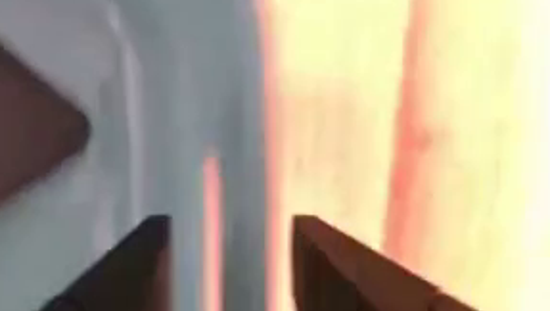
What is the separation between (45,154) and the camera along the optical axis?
0.129m

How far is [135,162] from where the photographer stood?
0.137m

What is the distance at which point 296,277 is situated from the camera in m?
0.100

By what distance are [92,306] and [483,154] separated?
0.559 feet

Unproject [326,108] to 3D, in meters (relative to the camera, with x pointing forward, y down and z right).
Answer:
(0.201, -0.015, 0.015)

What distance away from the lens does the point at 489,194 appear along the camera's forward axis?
0.218 metres

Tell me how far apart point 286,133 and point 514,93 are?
0.075 metres

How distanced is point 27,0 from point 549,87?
165 mm

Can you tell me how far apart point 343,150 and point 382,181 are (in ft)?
0.054

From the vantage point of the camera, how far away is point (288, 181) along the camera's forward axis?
0.670ft

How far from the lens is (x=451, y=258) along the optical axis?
220 mm

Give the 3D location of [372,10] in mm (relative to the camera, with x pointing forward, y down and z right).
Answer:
(198, -45, 29)

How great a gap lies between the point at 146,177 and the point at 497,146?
0.127 meters

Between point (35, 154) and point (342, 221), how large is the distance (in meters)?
0.111

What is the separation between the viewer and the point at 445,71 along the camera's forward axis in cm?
20.6

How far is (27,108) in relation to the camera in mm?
128

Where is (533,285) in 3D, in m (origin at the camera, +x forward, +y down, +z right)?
(0.229, 0.044, 0.087)

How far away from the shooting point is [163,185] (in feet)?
0.446
